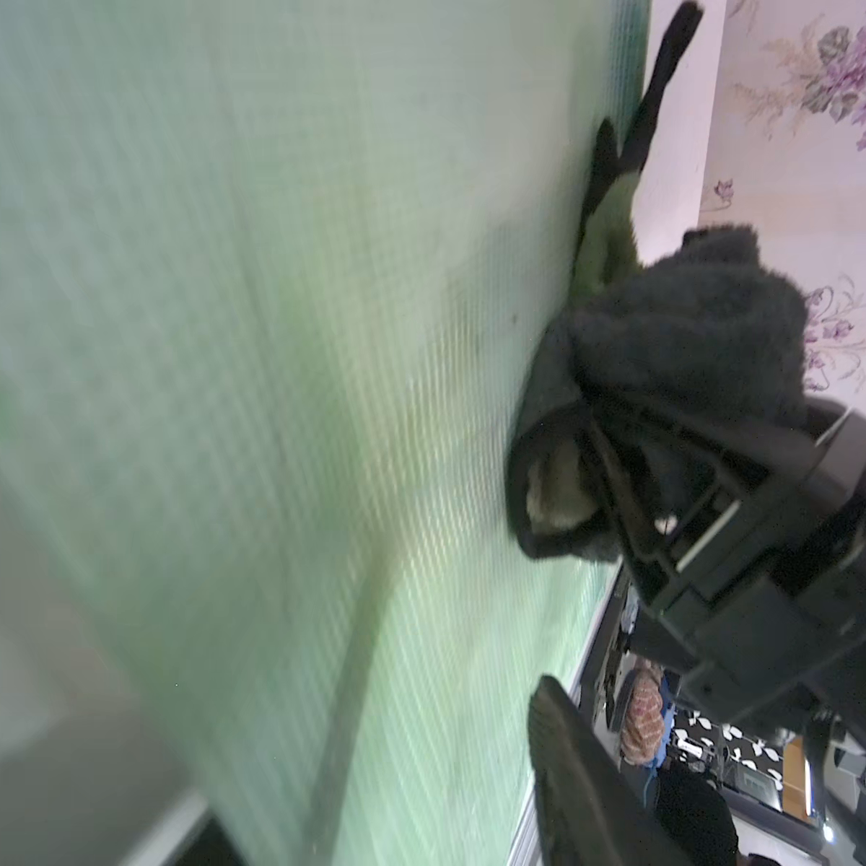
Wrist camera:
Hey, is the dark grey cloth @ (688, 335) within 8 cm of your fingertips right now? No.
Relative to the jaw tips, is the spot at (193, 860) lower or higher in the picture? Lower.
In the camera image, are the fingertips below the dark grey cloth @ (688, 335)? Yes.
